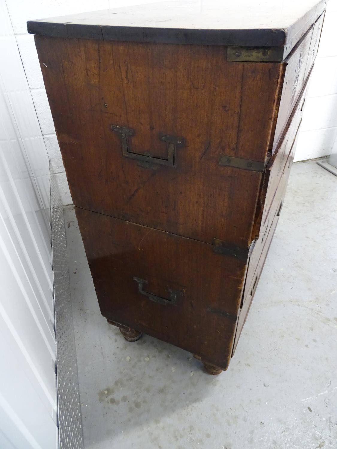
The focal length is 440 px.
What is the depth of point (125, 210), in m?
0.95
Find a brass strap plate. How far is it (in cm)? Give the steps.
Position in the image: (255, 54)
Edge pixels: (227, 54), (283, 54)
Apparent size = 283 − 227 = 56 px
True size ≈ 8.7 cm
Depth = focal length × true size / apparent size = 440 × 8.7 / 56 = 68.4 cm
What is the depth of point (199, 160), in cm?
80.3
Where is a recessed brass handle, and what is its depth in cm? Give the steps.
Position in the image: (148, 156)
Edge pixels: (112, 129), (175, 153)
Apparent size = √((175 − 112)² + (153 − 129)²) = 67 px
True size ≈ 12.9 cm
Depth = focal length × true size / apparent size = 440 × 12.9 / 67 = 84.7 cm
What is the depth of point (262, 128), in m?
0.73
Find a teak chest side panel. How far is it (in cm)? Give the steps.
Position in the image: (152, 112)
Edge pixels: (41, 67), (260, 182)
Apparent size = √((260 − 41)² + (182 − 67)²) = 247 px
True size ≈ 45.9 cm
Depth = focal length × true size / apparent size = 440 × 45.9 / 247 = 81.8 cm
